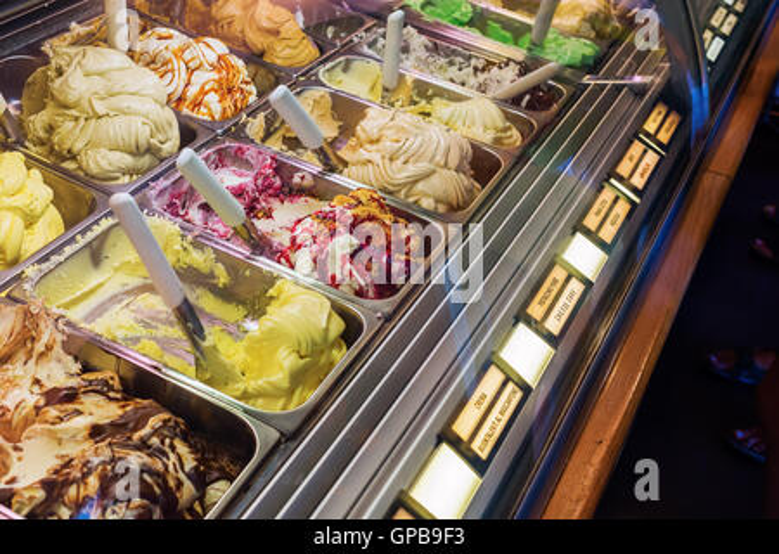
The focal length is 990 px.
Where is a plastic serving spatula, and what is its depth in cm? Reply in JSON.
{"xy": [303, 127], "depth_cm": 106.3}
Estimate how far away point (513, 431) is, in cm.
90.9
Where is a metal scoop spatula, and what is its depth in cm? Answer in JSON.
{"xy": [173, 296], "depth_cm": 86.0}
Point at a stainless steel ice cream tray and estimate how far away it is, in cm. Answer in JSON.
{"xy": [238, 291], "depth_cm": 104.6}
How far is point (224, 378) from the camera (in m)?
0.917
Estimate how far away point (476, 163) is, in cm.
120.0
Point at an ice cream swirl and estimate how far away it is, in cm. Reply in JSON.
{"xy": [99, 115], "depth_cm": 107.4}
